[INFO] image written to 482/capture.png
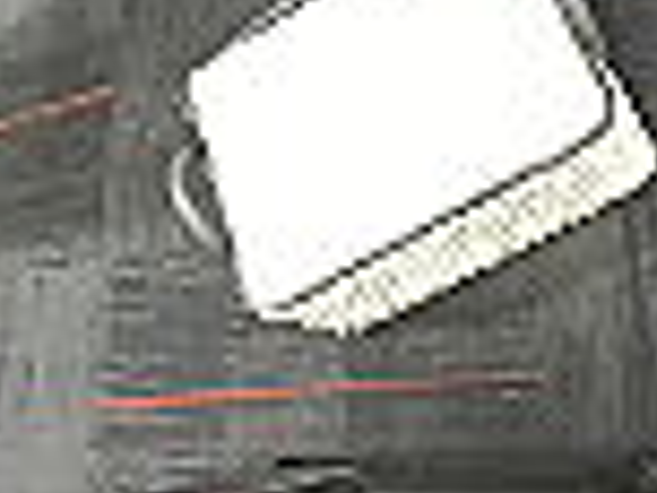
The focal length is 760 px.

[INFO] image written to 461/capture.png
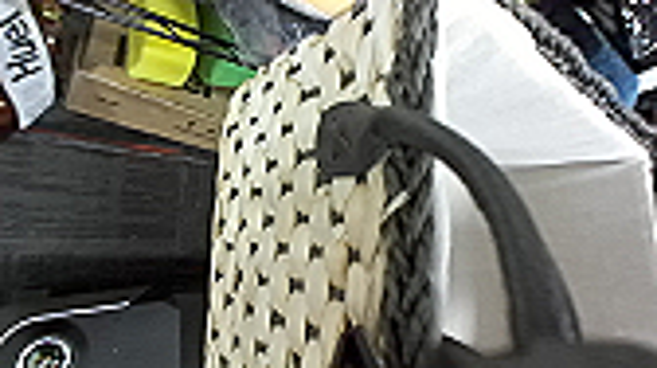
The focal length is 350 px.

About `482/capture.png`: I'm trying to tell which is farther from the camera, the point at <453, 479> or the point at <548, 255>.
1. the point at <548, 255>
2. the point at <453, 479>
1. the point at <548, 255>
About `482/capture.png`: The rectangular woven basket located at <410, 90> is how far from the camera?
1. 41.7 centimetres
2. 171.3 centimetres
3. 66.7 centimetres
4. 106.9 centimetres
3. 66.7 centimetres
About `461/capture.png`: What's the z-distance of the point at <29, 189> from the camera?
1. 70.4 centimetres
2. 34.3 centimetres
1. 70.4 centimetres
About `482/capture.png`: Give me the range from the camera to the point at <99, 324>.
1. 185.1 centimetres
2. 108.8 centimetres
2. 108.8 centimetres
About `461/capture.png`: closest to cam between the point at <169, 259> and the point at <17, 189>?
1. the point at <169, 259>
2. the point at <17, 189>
2. the point at <17, 189>
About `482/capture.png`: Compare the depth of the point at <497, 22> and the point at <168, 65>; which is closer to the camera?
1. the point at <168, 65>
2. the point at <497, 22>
2. the point at <497, 22>
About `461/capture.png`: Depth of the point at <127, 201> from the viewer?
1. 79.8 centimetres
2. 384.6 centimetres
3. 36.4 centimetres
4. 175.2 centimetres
1. 79.8 centimetres
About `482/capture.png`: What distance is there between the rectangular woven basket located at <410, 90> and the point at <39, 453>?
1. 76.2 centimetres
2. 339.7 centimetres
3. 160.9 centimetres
1. 76.2 centimetres
